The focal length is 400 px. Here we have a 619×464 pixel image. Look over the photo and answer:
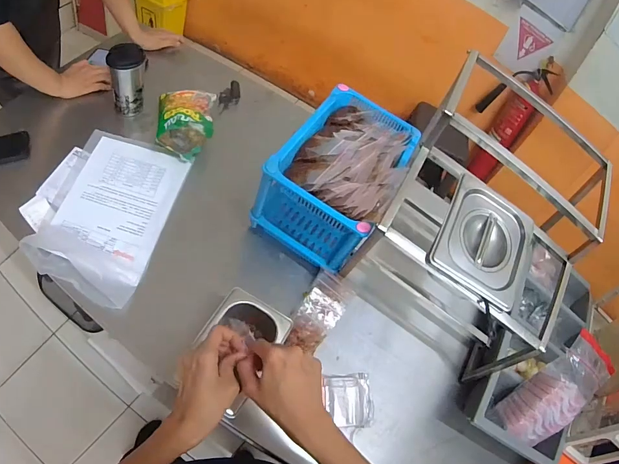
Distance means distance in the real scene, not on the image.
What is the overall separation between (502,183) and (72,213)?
68.06 inches

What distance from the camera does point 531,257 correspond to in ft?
2.778

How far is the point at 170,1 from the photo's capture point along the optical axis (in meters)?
1.813

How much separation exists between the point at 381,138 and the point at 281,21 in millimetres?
1372

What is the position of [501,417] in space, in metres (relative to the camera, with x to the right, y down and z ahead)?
(0.393, 0.363, 0.656)

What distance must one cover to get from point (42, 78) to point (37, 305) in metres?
0.913

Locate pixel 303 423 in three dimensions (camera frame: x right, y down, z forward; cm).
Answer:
(0.2, 20.1, 38.5)

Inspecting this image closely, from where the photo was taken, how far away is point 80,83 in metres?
0.774

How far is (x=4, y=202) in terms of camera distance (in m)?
0.626

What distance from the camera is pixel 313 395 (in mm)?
402

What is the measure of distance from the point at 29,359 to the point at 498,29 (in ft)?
7.242

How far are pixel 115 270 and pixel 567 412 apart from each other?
893 millimetres

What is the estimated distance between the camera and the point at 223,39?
2.061 m

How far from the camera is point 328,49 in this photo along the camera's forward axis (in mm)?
1756

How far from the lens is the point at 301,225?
0.795 m

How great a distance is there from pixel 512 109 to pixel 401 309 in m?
1.137

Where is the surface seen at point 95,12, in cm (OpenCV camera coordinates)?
(-119.0, -127.5, 179.6)

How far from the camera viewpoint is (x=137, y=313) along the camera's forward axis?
2.116 feet
